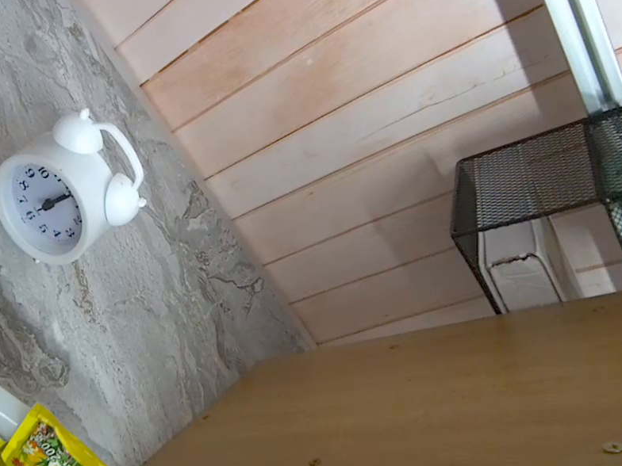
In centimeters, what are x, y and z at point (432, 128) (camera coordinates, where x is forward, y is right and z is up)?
(58.7, 11.2, 9.9)

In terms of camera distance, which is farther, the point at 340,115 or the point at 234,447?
the point at 340,115

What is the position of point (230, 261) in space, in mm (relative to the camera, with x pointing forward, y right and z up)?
(615, -97, -31)

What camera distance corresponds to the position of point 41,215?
14.30 inches

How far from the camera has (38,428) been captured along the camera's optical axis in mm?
236

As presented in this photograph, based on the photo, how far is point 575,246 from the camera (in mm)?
642

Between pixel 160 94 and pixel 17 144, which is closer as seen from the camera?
pixel 17 144

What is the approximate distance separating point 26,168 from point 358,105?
348 millimetres

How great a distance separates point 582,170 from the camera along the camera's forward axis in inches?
18.79

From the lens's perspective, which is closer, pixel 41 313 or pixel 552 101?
pixel 41 313

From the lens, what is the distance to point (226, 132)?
60.7cm

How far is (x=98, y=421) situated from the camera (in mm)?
396

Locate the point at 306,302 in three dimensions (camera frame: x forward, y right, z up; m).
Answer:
(0.731, -0.014, -0.086)

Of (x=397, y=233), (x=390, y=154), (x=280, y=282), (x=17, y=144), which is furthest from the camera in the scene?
(x=280, y=282)

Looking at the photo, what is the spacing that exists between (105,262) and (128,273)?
0.027 m

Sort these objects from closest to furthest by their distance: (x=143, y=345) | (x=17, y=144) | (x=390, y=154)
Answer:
(x=17, y=144), (x=143, y=345), (x=390, y=154)

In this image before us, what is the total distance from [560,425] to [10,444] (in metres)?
0.277

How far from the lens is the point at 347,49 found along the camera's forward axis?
548 mm

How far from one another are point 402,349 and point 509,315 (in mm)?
86

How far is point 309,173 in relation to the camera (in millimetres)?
626

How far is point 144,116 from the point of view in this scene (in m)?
0.549

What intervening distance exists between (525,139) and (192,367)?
35.6 cm

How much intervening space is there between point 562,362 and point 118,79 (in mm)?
438
